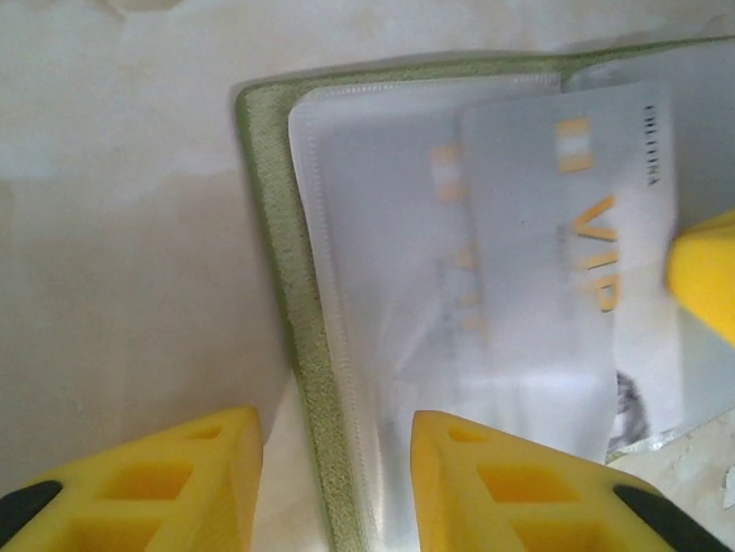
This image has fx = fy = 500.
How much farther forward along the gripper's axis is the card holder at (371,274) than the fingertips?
2.0 cm
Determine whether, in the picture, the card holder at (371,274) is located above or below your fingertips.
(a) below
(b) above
(b) above
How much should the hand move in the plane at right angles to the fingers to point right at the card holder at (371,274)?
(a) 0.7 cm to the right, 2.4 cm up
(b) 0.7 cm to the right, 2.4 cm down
(a) 0.7 cm to the right, 2.4 cm up
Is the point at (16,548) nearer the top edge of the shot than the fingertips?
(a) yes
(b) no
(b) no
